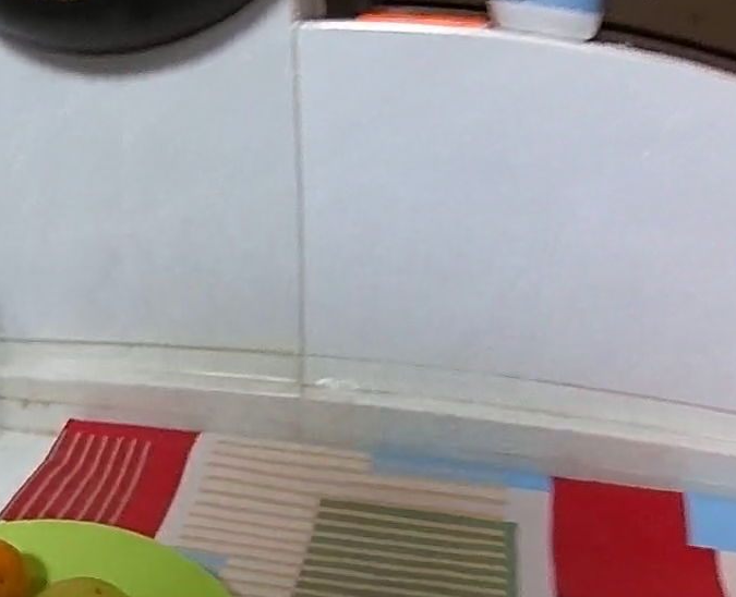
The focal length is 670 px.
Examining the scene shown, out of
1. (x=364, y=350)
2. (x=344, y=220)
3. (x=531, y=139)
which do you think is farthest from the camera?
(x=364, y=350)

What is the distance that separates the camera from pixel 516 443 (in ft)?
1.216

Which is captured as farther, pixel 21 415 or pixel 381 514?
pixel 21 415

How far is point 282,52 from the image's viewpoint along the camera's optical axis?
32.7 centimetres

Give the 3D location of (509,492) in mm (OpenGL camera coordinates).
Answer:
(81, -103, -356)

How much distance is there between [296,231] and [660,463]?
0.801 feet

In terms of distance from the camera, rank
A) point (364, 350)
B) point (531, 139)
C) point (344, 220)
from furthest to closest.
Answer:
1. point (364, 350)
2. point (344, 220)
3. point (531, 139)

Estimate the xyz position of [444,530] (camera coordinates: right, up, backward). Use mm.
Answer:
(42, -116, -330)

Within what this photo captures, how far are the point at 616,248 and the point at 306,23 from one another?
192 millimetres

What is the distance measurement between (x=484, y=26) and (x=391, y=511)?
0.846 ft

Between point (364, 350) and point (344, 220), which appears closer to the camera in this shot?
point (344, 220)

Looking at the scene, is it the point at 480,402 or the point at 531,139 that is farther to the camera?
the point at 480,402

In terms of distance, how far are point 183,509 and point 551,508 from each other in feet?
0.660

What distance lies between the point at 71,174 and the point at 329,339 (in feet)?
0.581

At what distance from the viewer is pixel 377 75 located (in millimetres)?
328

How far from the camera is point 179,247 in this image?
1.217ft

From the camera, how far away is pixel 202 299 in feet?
1.250

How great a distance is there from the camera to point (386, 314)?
0.373m

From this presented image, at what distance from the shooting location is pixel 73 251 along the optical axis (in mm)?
377

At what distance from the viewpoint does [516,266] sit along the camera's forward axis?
0.355 meters

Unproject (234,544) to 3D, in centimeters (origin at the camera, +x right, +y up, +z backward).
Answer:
(-6.5, -12.2, -31.4)

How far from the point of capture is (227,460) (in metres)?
0.366

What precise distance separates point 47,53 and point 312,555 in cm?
30.8
